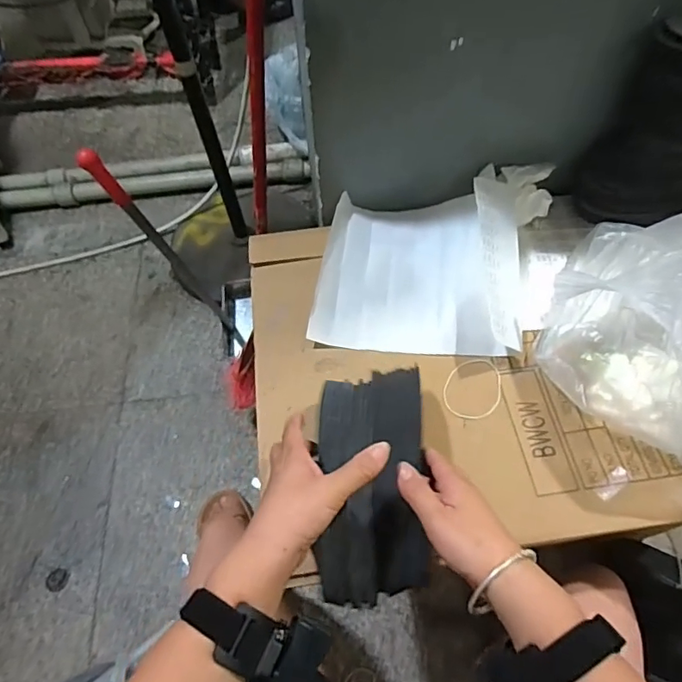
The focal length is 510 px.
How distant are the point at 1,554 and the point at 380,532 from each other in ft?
3.257

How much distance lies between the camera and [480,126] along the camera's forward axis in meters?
0.604

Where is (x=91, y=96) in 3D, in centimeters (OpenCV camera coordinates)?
(-89.5, -87.6, 183.0)

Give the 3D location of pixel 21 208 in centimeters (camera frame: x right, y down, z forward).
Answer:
(-92.3, -38.3, 147.5)

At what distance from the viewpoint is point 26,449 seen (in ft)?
3.800

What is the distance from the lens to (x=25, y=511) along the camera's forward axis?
3.573 feet

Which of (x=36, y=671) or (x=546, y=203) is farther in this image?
(x=36, y=671)

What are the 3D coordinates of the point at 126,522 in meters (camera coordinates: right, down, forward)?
(-0.451, 0.381, 1.070)

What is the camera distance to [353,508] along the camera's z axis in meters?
0.441

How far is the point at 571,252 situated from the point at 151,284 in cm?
110.3

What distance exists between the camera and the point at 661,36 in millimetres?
514

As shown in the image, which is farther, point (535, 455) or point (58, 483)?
point (58, 483)

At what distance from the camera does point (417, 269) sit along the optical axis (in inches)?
25.07

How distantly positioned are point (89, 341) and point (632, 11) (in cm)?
125.2

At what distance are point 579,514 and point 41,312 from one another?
52.65 inches

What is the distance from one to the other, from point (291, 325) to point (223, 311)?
0.665 metres

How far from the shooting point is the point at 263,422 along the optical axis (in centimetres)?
55.7

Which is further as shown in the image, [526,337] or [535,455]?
[526,337]

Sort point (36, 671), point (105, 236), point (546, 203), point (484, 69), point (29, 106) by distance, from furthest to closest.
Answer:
point (29, 106) > point (105, 236) > point (36, 671) > point (546, 203) > point (484, 69)

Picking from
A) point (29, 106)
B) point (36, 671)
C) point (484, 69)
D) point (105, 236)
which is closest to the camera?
point (484, 69)

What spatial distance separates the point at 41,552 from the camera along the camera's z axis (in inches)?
41.10

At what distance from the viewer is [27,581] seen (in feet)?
3.332

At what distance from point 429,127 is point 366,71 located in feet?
0.338
